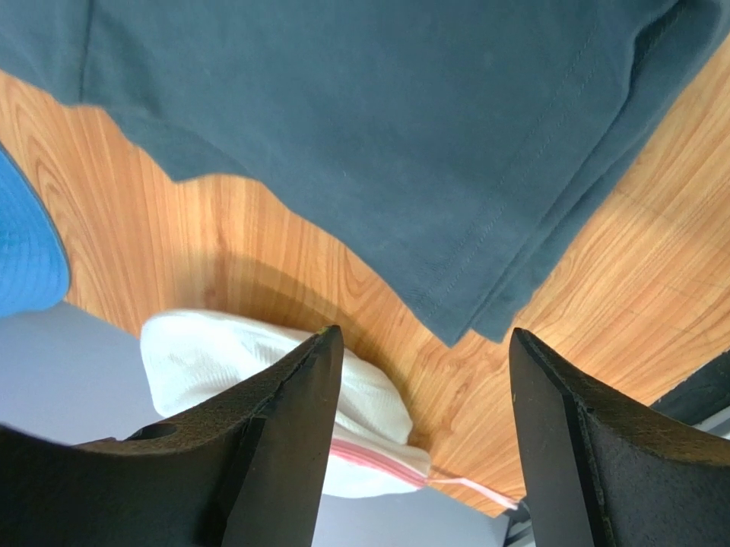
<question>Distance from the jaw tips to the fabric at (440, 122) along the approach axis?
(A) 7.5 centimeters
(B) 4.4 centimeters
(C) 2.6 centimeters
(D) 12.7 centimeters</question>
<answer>A</answer>
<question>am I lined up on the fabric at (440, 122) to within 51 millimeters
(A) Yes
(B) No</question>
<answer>A</answer>
